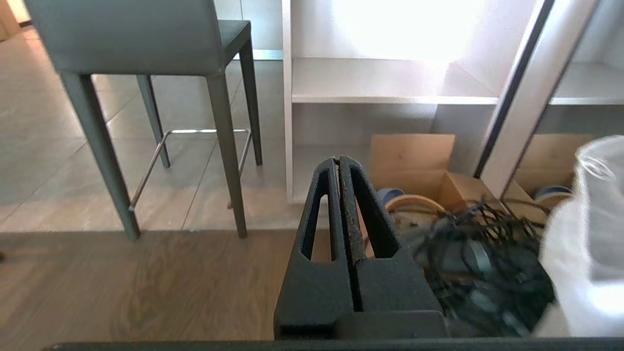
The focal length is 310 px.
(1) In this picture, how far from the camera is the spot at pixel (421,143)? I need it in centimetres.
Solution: I'd say 88.7 cm.
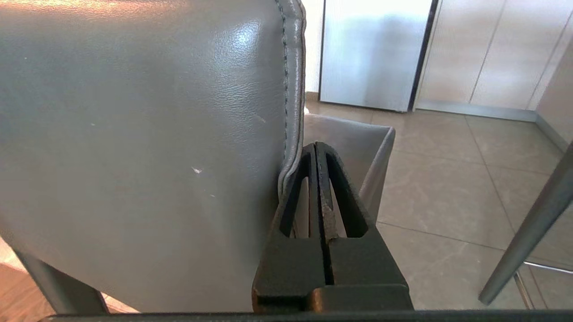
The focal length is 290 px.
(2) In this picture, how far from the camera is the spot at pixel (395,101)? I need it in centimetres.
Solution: I'd say 195.9 cm.
